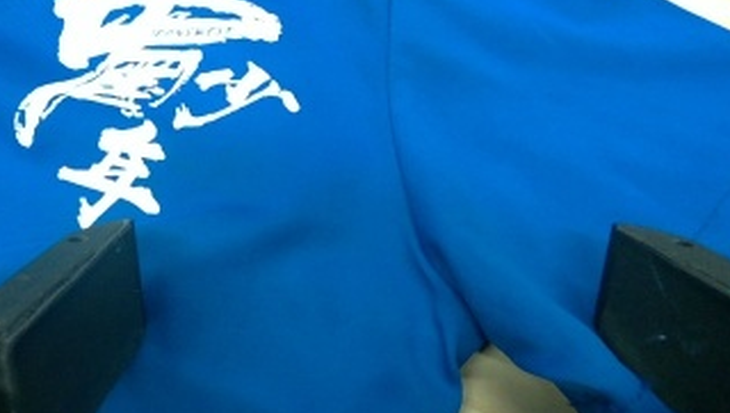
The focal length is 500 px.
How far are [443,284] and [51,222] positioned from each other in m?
0.091

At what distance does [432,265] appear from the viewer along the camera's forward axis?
0.364 ft

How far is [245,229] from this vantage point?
0.360 feet

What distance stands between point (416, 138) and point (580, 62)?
0.056m

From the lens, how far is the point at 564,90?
140mm

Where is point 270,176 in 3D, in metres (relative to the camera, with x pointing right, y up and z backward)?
(-0.023, 0.007, -0.120)

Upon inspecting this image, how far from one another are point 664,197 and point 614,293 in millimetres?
41

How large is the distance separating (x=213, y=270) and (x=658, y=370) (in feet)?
0.275

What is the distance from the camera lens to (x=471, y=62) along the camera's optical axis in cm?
14.3

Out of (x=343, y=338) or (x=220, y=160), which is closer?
(x=343, y=338)

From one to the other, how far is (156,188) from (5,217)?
3.5cm

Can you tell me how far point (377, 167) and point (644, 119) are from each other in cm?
7.2

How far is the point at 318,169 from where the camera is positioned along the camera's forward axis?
0.398 feet

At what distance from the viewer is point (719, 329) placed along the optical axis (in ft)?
0.245

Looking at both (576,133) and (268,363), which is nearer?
(268,363)

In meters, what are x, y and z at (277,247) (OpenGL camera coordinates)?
(-0.020, -0.009, -0.110)

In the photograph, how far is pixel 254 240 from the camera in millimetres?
109

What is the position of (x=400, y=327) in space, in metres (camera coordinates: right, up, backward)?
(0.007, -0.024, -0.101)

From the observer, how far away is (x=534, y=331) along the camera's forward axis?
0.317 ft

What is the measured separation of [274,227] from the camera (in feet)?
0.366
